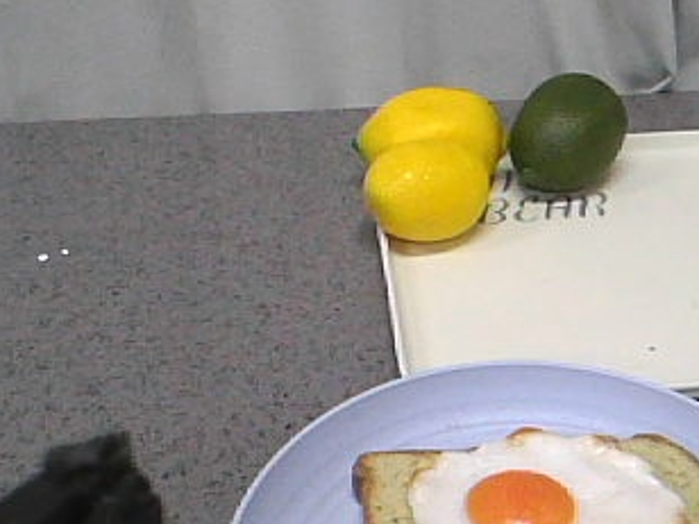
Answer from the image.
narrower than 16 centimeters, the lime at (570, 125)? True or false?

True

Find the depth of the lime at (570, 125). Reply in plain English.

About 65.3 centimeters from the camera.

